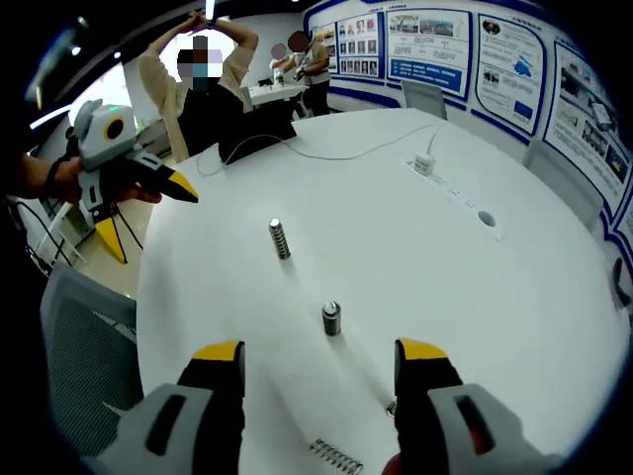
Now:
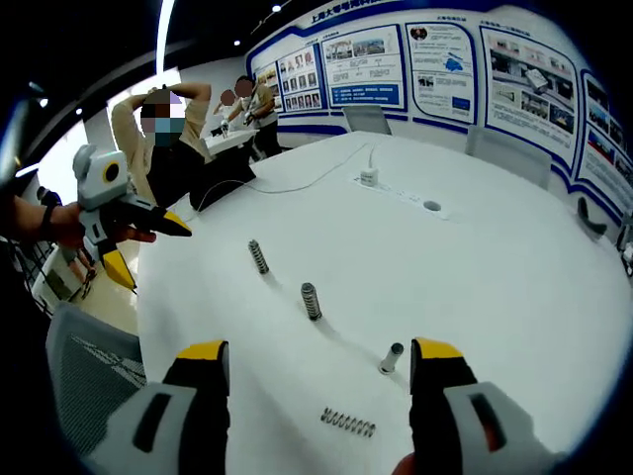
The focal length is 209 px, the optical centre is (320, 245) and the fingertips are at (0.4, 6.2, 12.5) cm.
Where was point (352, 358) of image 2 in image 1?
[360, 390]
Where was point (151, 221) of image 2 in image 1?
[156, 181]
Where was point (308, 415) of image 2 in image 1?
[300, 438]
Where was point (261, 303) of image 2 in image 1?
[274, 297]
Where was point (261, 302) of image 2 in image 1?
[275, 294]
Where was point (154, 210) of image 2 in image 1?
[160, 170]
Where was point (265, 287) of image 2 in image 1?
[283, 277]
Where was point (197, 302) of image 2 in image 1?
[204, 280]
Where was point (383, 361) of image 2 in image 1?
[392, 402]
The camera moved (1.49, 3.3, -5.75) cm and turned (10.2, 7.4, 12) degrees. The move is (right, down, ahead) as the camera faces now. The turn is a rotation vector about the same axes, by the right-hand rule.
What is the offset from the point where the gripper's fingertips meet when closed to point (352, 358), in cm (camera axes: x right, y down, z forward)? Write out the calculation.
Same point in image 1: (360, 390)
Lens distortion: too large to triangulate
Depth by eye ~ 19.4 cm
Right of the camera ~ 3.4 cm
Down from the camera ~ 11.9 cm
Offset = (right, down, depth) - fingertips = (3.4, 11.9, 19.4) - (0.4, 6.2, 12.5) = (3.0, 5.7, 6.9) cm
Between the fingers? no
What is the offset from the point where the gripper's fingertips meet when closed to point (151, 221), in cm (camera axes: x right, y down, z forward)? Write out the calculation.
Same point in image 1: (156, 181)
Lens distortion: significant, but it mostly cancels in the depth
Corrected for the turn = (156, 181) rotated by (-10.2, -7.4, -12) degrees = (105, 256)
Disparity in x = 105 - 151 = -46 px
Pixels from centre = 105 - 320 = -215 px
Depth = (focal length * move right - pixels from centre * move ahead) / disparity = (209 * 1.49 - (-215) * (-5.75)) / (-46) = (311.41 - 1236.25) / (-46) = -924.84 / (-46) = 20.1 cm
Right of the camera ~ -21.6 cm
Down from the camera ~ -3.1 cm
Offset = (right, down, depth) - fingertips = (-21.6, -3.1, 20.1) - (0.4, 6.2, 12.5) = (-22.0, -9.3, 7.6) cm
Between the fingers? no
